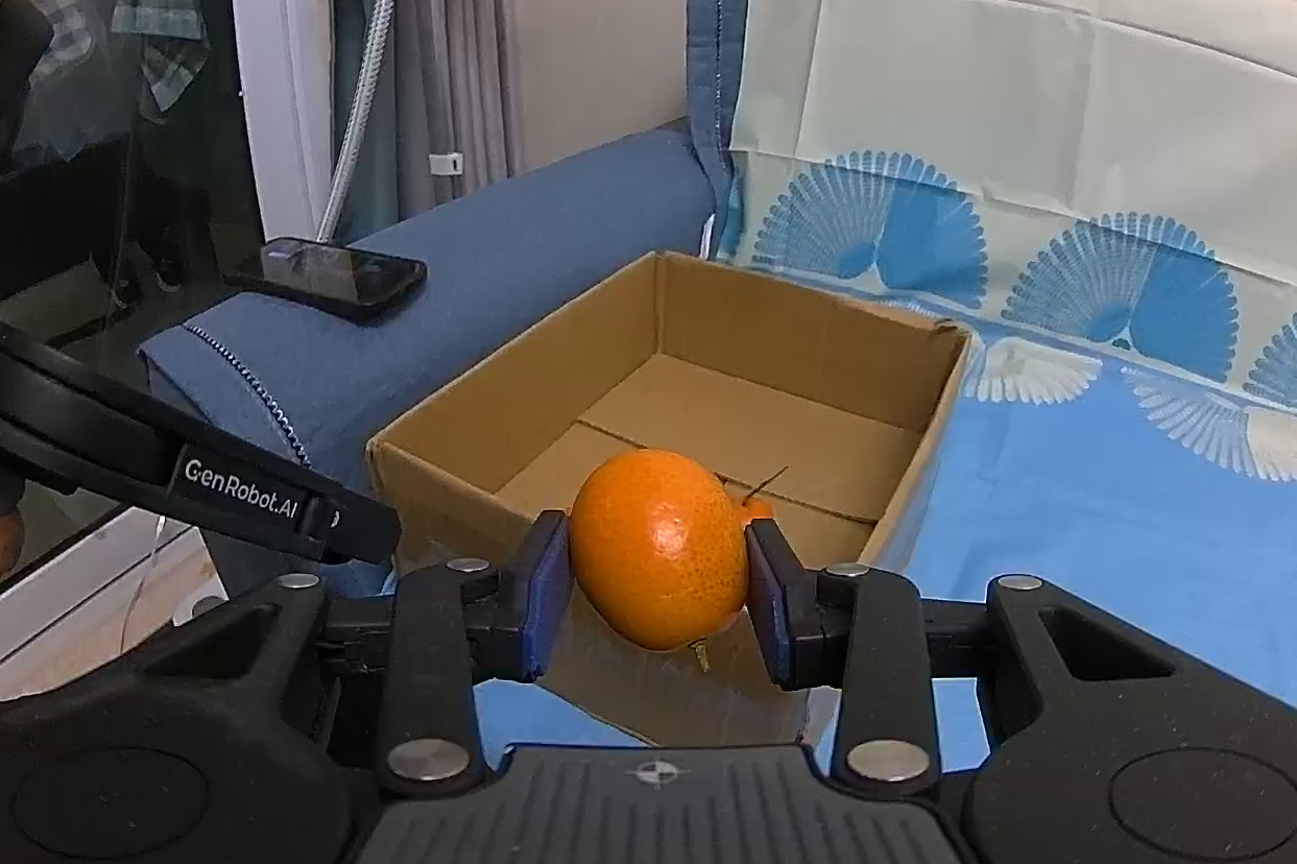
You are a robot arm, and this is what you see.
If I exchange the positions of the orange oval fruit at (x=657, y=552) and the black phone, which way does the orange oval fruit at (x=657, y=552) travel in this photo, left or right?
Left
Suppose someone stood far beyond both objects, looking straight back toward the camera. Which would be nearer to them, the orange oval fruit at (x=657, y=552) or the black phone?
The black phone
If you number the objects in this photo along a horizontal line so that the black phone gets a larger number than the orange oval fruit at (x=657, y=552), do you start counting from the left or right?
Right
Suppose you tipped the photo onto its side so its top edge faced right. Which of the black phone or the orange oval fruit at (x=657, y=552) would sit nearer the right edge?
The black phone
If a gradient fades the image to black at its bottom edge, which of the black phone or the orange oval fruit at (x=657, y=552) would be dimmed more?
The orange oval fruit
